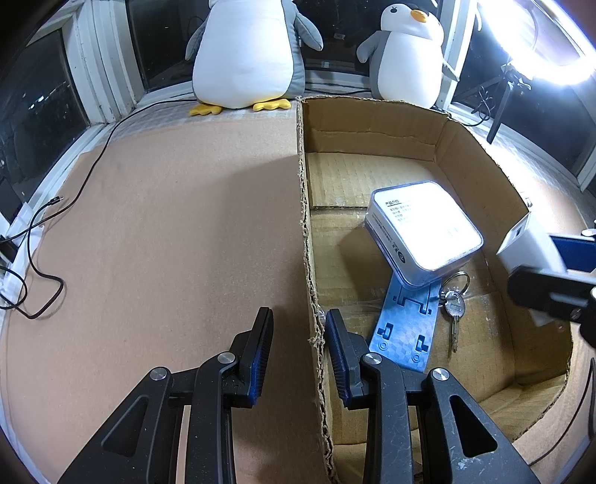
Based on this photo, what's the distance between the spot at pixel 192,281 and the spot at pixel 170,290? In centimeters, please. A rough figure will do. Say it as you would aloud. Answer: two centimetres
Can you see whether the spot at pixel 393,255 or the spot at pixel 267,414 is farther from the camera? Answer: the spot at pixel 393,255
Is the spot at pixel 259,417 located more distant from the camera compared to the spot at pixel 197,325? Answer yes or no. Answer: no
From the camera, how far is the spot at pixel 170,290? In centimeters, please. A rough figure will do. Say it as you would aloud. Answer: fourteen centimetres
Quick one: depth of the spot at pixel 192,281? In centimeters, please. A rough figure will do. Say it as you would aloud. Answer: fifteen centimetres
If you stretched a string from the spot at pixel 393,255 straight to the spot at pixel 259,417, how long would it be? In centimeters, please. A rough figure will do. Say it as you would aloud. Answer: thirteen centimetres
